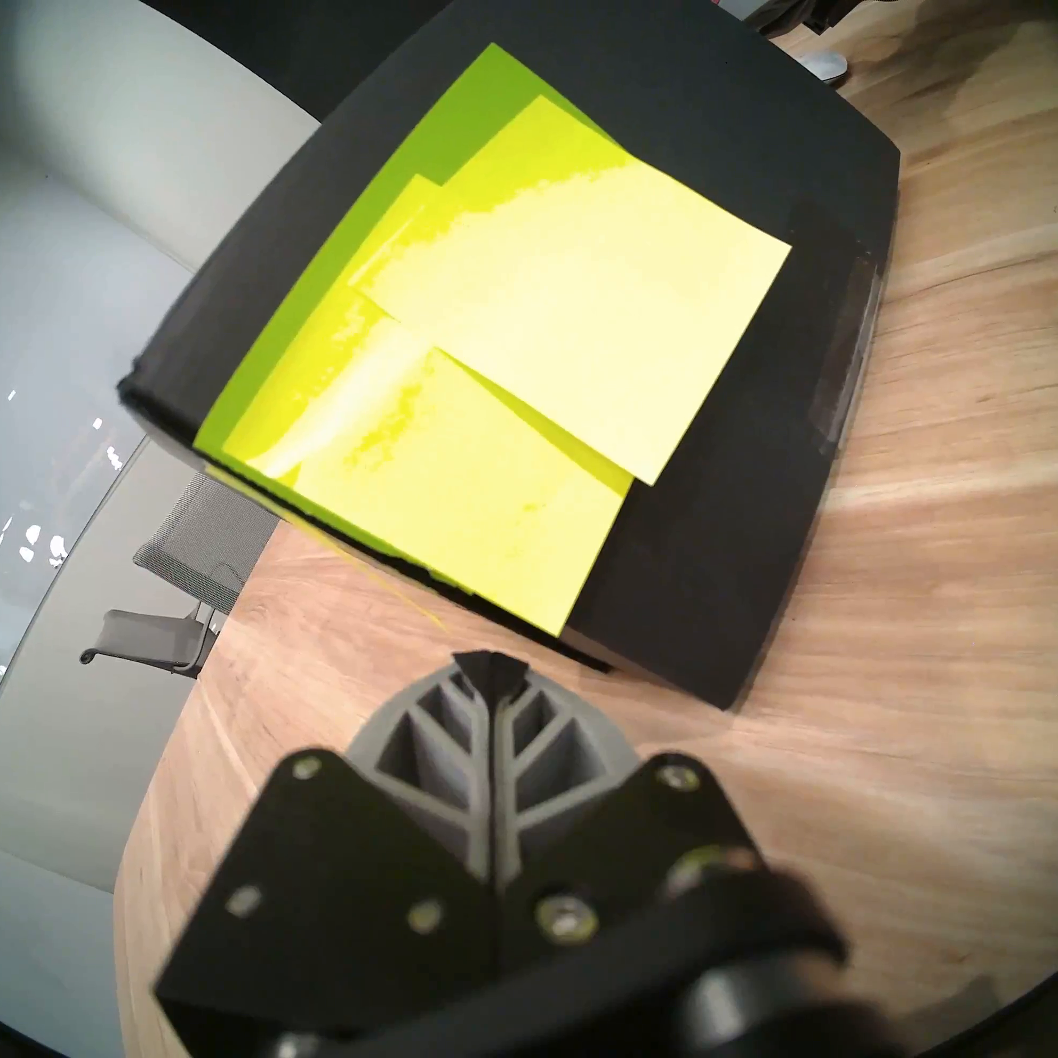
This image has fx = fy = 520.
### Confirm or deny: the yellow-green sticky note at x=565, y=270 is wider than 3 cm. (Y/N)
Y

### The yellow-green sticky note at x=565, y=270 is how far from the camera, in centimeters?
11.1

